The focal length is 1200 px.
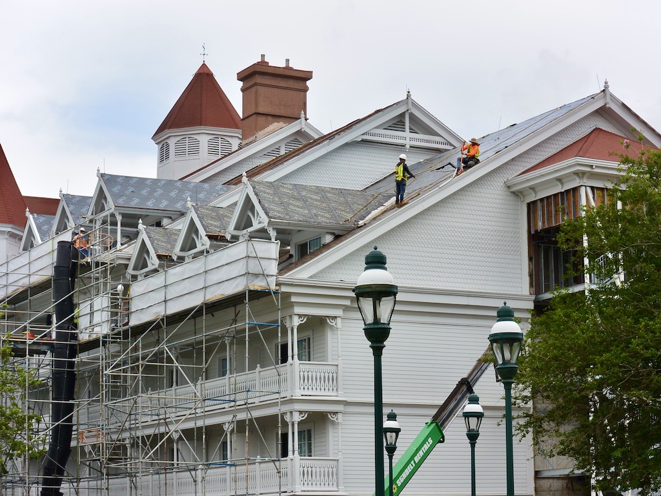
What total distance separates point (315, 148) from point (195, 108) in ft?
54.5

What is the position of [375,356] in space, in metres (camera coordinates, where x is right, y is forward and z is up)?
(0.59, 15.80, -1.43)

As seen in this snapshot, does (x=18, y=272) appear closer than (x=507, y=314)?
No

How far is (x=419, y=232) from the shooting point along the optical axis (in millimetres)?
36781

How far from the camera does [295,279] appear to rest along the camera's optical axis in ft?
111

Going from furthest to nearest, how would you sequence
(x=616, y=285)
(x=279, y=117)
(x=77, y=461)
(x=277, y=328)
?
(x=279, y=117), (x=77, y=461), (x=277, y=328), (x=616, y=285)

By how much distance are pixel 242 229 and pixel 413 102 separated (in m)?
12.7

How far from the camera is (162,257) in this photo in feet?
130

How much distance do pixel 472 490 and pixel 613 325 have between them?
204 inches

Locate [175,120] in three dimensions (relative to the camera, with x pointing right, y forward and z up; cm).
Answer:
(-782, 6059, 645)

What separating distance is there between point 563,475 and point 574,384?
24.3 feet

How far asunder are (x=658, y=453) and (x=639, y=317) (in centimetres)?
332

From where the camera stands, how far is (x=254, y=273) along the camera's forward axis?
33.8 m

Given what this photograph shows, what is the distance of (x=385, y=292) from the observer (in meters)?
15.7

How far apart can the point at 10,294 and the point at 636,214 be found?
1103 inches

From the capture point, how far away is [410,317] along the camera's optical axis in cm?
3631

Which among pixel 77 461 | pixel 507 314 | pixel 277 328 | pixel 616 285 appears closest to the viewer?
pixel 507 314

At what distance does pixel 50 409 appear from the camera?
4572 centimetres

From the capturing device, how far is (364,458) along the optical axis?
34594 mm

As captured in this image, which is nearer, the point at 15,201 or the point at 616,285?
the point at 616,285

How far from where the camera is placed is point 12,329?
5191 cm

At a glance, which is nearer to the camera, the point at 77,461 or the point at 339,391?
the point at 339,391

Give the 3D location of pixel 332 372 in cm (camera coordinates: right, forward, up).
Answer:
(5, 3425, -355)
